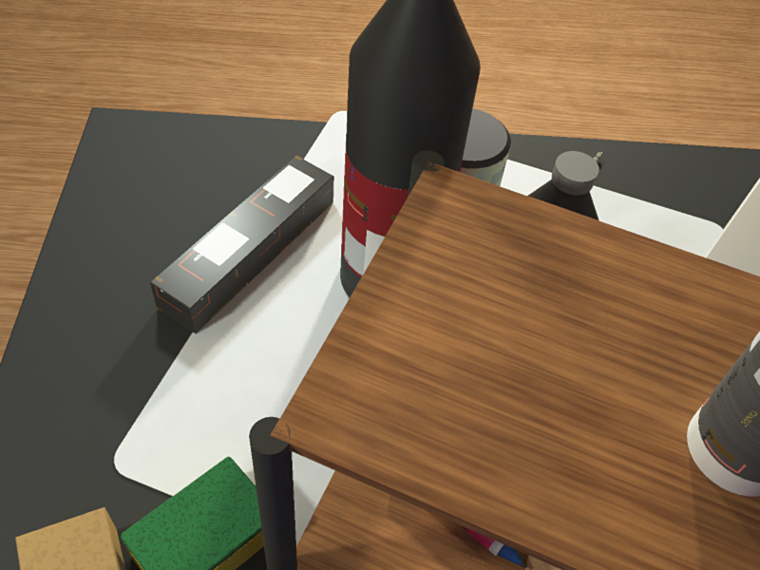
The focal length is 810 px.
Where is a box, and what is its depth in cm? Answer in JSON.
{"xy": [242, 244], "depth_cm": 68.5}
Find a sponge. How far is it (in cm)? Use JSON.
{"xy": [200, 524], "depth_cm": 53.7}
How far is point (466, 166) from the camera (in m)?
0.661
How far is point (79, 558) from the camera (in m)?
0.515
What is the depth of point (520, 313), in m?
0.441
